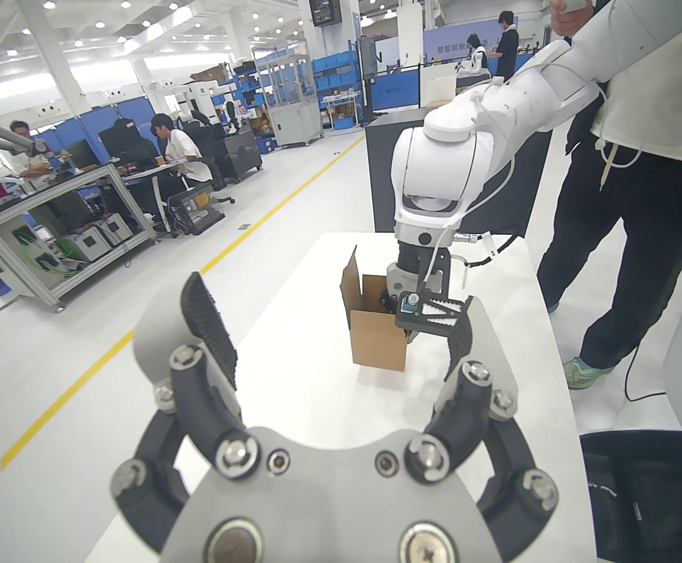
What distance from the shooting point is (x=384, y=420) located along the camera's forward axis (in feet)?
1.27

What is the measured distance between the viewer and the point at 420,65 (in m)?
5.54

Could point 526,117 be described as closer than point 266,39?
Yes

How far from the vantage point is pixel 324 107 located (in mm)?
5628

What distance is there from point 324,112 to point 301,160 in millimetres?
2064

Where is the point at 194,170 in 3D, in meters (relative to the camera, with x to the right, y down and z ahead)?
(-1.655, -1.366, 2.991)

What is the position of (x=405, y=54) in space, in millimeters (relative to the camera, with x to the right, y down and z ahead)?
(1725, -5407, 5706)

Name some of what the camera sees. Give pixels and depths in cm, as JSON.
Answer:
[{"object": "carton", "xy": [374, 332], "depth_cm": 37.6}]

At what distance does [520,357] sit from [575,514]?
0.22 m

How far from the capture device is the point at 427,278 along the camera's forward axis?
32.7 centimetres

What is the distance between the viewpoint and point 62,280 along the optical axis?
2.16 metres

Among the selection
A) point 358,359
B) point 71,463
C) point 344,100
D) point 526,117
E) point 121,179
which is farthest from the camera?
point 344,100

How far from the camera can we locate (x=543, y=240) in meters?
1.73

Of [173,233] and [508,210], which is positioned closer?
[508,210]

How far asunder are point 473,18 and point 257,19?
479.8 cm

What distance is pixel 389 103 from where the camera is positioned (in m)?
5.62

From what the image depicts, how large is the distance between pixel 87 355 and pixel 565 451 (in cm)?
237.5

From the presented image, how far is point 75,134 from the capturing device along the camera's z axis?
12.814 ft
